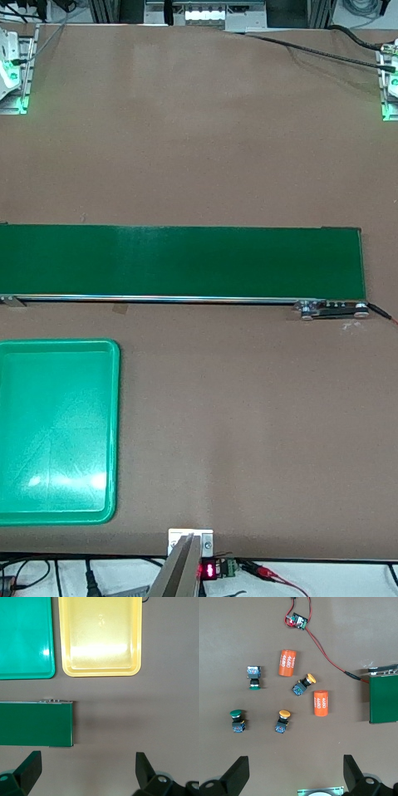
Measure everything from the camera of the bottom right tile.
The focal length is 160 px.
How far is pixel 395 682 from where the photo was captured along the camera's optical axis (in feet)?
1.504

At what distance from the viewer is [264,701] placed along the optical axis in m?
0.582

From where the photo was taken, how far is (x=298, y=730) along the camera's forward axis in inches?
23.66

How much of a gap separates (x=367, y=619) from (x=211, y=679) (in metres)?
0.553

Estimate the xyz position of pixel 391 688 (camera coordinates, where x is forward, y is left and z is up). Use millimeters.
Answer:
(464, -277, 25)

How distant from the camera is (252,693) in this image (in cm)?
57.6

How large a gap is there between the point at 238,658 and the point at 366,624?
0.427 meters

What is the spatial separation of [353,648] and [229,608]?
1.326ft

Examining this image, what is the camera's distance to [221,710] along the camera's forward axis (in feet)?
1.977

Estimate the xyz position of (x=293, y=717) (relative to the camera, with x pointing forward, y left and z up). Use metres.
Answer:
(0.590, 0.018, -0.078)

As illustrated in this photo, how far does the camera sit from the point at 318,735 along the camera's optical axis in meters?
0.600

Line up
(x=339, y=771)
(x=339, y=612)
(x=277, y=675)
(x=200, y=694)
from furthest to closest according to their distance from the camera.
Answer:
(x=339, y=771), (x=200, y=694), (x=277, y=675), (x=339, y=612)

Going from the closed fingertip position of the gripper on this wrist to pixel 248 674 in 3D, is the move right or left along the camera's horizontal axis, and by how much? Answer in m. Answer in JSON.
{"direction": "left", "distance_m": 0.158}

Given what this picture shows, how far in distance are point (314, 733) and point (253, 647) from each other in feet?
1.211

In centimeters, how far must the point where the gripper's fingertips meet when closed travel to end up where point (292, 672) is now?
40.9

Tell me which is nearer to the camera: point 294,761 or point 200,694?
point 200,694

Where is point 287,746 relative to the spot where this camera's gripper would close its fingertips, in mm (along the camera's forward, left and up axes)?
(459, 42, -131)

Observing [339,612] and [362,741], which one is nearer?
[339,612]

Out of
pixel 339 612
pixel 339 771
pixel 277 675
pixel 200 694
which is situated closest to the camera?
pixel 339 612

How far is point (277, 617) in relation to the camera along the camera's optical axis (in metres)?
0.502

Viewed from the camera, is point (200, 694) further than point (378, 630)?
Yes

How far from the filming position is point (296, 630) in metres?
0.509

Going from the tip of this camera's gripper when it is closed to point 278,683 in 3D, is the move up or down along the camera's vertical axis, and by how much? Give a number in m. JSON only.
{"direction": "up", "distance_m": 0.110}

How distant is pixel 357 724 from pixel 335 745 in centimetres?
11.6

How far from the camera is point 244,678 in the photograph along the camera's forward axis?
1.853ft

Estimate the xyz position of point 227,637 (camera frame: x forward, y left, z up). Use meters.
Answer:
(0.530, 0.228, 0.189)

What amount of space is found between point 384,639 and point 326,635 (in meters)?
0.183
